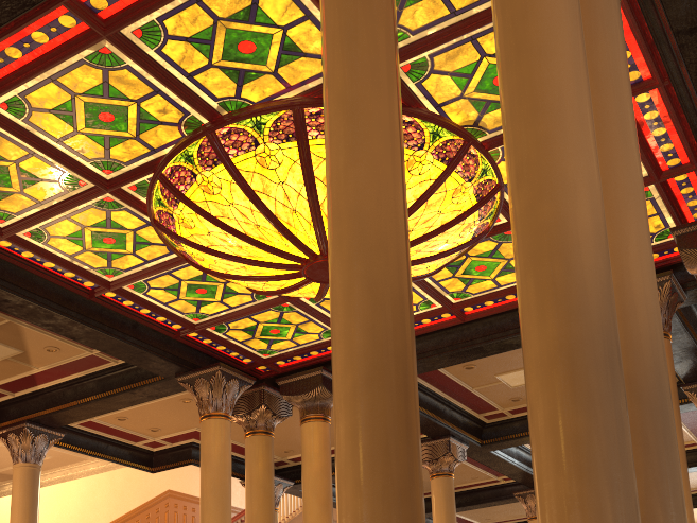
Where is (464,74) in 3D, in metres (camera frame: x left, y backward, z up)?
(-0.77, -6.79, 1.24)

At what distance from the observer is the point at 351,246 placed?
3.91m

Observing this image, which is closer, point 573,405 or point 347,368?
point 573,405

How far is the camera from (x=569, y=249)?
338 centimetres

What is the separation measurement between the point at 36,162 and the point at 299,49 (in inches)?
92.8

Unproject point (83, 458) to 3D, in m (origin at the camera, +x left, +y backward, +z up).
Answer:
(4.34, -14.94, -3.19)

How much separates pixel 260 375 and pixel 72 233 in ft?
12.3

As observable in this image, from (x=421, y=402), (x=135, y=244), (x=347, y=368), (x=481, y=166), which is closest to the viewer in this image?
(x=347, y=368)

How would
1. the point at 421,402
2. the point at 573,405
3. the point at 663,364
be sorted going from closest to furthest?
1. the point at 573,405
2. the point at 663,364
3. the point at 421,402

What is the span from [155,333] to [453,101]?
4630 mm

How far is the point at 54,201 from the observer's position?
26.1ft

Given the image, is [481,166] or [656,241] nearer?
[481,166]

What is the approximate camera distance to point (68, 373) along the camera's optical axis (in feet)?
37.2

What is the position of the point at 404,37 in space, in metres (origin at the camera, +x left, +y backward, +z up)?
(-0.34, -6.45, 1.40)

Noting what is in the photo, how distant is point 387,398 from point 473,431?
1045cm

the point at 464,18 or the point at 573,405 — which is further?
the point at 464,18

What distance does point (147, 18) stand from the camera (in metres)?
6.21

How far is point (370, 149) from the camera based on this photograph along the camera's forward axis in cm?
410

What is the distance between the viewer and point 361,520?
3.37m

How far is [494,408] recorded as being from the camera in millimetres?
13281

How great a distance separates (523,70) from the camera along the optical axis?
12.4 ft

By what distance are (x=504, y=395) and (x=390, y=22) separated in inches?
354

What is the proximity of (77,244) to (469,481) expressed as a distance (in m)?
10.6
